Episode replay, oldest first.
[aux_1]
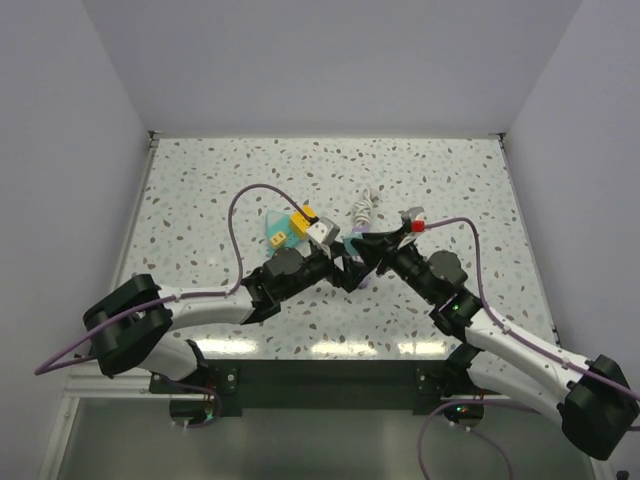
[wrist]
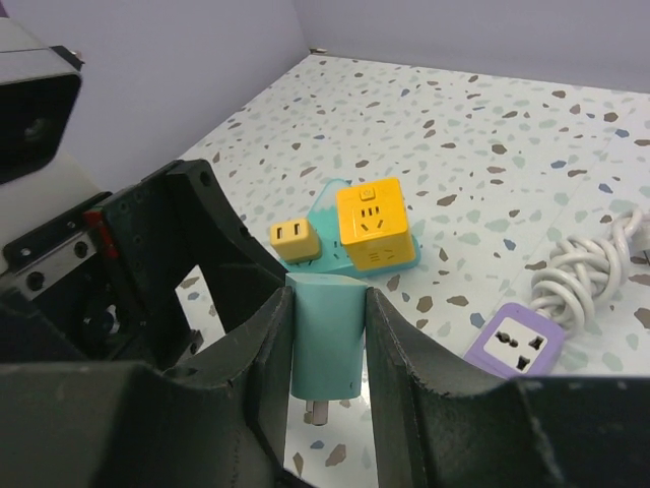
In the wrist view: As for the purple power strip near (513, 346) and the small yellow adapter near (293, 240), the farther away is the small yellow adapter.
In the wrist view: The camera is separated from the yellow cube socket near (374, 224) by 34.1 centimetres.
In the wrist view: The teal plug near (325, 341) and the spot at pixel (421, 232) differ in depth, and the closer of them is the teal plug near (325, 341).
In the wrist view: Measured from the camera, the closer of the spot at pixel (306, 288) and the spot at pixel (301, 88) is the spot at pixel (306, 288).
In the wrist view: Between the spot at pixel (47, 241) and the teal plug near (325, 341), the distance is 10.2 centimetres.
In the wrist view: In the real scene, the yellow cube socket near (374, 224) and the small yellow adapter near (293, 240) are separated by 8.2 centimetres, point to point.
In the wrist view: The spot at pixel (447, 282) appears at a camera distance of 38.8 centimetres.
